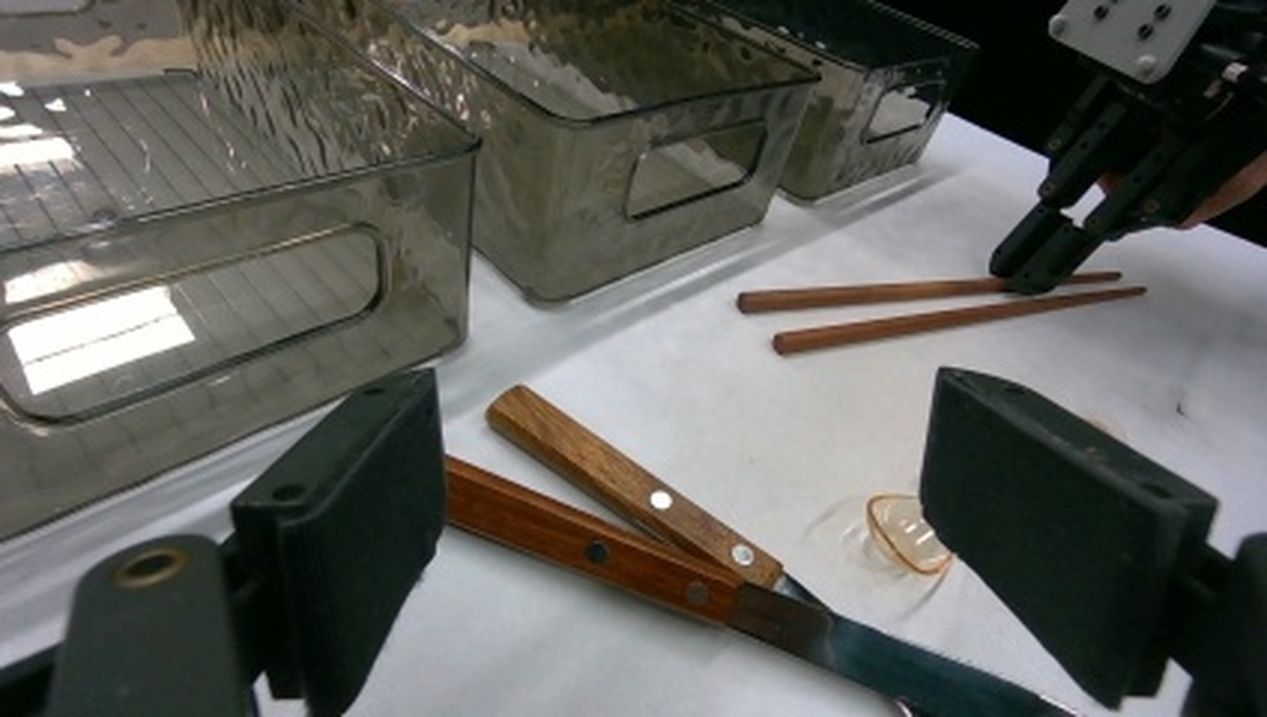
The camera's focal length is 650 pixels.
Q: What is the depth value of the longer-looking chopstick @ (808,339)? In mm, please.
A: 264 mm, roughly.
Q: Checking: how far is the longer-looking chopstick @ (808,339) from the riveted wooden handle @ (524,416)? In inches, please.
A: I'd say 5.0 in.
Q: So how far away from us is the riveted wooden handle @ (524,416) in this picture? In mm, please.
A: 198 mm or so.
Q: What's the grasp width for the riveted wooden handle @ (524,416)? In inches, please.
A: 0.5 in, roughly.
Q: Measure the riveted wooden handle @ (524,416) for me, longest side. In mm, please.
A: Maybe 96 mm.
